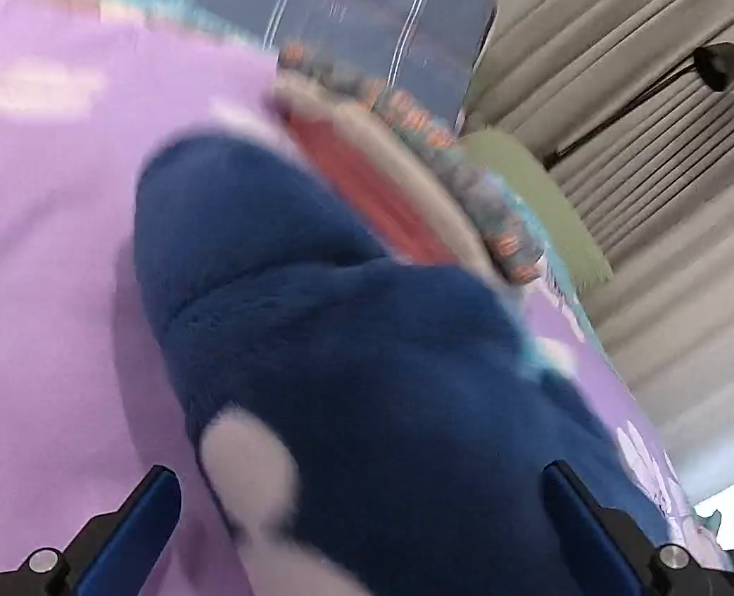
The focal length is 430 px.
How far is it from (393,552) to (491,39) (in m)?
1.636

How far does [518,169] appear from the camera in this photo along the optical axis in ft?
3.574

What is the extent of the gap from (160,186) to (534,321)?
472 millimetres

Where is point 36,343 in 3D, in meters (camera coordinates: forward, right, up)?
(0.103, -0.100, -0.011)

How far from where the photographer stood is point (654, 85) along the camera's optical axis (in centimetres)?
96.7

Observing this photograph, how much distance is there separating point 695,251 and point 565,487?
1189 mm

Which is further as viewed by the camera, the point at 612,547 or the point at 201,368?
the point at 201,368

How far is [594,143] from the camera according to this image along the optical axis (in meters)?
1.095

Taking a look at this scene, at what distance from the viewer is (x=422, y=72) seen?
0.940 metres

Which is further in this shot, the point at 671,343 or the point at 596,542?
the point at 671,343

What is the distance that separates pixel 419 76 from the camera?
93.8cm

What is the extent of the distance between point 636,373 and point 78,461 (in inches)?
49.38

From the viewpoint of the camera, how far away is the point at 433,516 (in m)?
0.082

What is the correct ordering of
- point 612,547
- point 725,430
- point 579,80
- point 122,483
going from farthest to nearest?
1. point 579,80
2. point 725,430
3. point 122,483
4. point 612,547

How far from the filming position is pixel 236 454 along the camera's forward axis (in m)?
0.094

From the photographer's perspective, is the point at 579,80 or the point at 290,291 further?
the point at 579,80

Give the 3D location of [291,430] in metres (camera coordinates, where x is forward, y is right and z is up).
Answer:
(0.093, -0.017, -0.030)

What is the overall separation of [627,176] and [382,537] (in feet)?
4.093

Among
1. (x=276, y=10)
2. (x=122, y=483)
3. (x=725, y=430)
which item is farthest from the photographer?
(x=725, y=430)

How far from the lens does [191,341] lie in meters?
0.105

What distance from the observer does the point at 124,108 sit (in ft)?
0.695

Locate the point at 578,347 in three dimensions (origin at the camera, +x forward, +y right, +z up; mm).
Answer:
(602, 323, -69)

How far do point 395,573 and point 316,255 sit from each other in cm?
8.0
